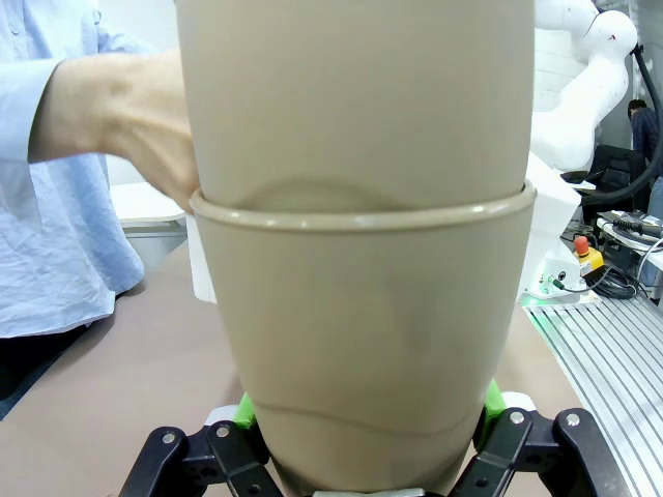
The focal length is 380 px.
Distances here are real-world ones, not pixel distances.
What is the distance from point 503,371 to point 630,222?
0.931m

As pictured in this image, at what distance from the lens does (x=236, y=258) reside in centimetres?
6.6

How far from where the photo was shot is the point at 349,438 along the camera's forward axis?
0.078 metres

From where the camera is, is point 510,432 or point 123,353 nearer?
point 510,432

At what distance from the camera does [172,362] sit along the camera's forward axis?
39.3 cm

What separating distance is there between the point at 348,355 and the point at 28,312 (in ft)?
1.443

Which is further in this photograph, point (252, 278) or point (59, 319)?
point (59, 319)

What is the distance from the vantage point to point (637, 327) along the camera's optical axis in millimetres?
604

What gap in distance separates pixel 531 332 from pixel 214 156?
459mm

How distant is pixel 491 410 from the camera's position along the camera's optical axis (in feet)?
0.320

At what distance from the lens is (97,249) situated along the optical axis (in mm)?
483

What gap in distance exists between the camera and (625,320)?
0.637 metres

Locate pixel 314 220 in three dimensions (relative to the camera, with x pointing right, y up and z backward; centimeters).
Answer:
(-0.3, 0.5, -5.9)

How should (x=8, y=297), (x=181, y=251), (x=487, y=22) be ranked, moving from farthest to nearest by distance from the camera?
(x=181, y=251), (x=8, y=297), (x=487, y=22)

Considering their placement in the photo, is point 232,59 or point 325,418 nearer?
point 232,59

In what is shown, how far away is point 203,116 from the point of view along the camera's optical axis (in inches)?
2.40

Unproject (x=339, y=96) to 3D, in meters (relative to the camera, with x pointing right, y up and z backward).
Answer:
(0.001, 0.023, -0.052)

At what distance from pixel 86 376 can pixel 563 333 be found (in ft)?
2.593

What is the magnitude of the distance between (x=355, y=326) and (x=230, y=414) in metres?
0.065

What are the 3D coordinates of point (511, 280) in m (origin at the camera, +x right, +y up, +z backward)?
(0.037, -0.005, -0.071)

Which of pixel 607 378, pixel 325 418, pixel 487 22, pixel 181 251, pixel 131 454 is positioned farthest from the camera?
pixel 181 251

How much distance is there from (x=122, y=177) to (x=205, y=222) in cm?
155.9

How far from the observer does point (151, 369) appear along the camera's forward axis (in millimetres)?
381
